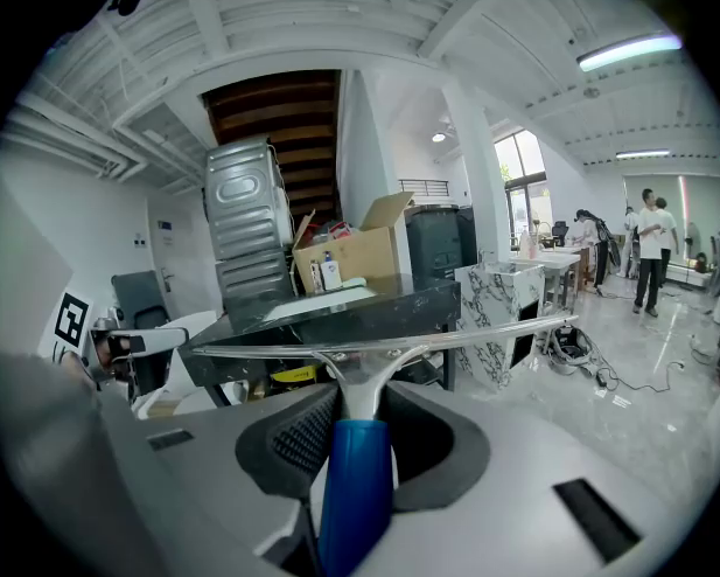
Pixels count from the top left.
**Question:** Say the depth of the point at (270,196).
**Answer:** 3.5 feet

**Question:** From the point at (317,394), how far is the point at (426,197)?
**Answer:** 15.2 feet

**Question:** Camera-to-point at (342,183) range?
**Answer:** 8.1 feet

**Question:** Given the point at (473,171) and the point at (426,197), return the one closer to the camera.
**Answer:** the point at (473,171)

**Question:** Need to know the nearer one: the point at (371,203) or the point at (317,394).
**Answer:** the point at (317,394)

**Question:** please estimate depth for the point at (402,199)
**Answer:** 3.4 feet

